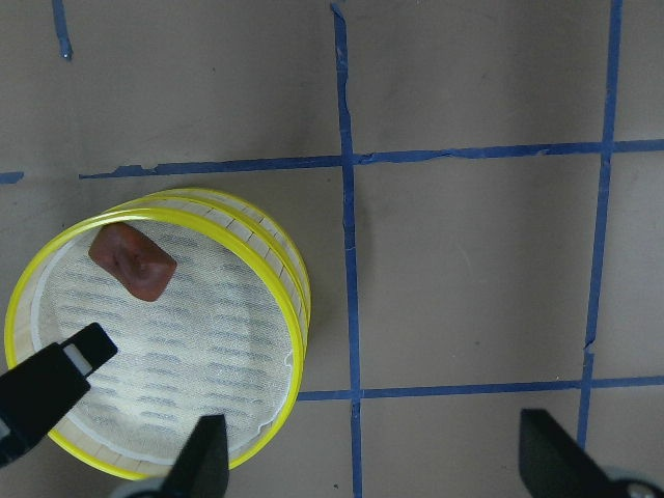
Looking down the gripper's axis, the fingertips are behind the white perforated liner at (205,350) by 23.0 centimeters.
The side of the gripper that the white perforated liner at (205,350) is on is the left.
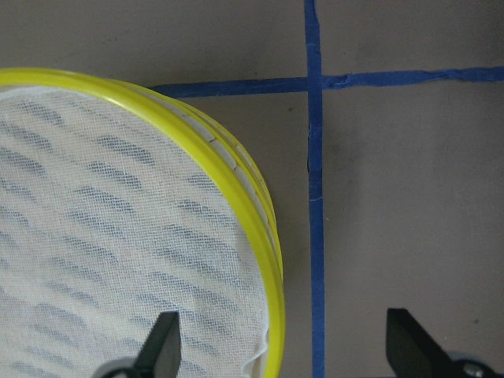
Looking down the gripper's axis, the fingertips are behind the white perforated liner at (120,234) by 3.6 centimeters.
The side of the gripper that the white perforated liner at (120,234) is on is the left.
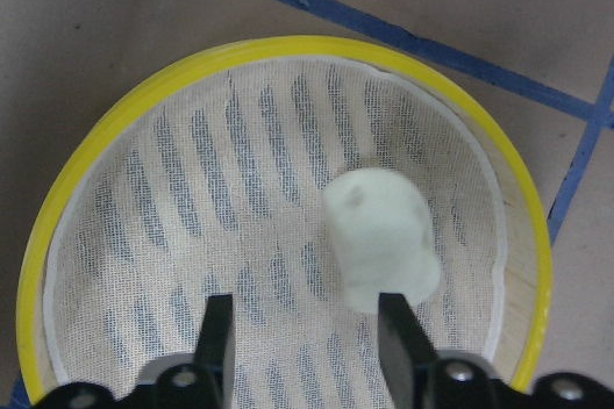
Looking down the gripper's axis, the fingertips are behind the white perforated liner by 8.5 centimeters.
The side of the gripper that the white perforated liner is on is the left.
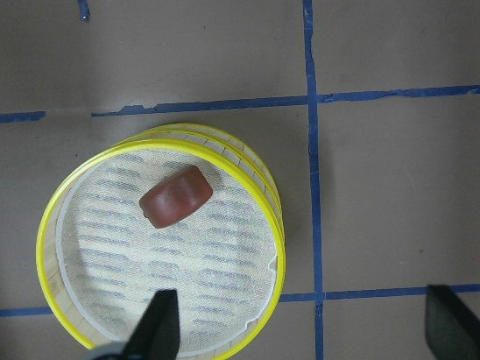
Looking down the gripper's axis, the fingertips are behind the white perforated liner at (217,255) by 23.1 centimeters.
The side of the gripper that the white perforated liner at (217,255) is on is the left.
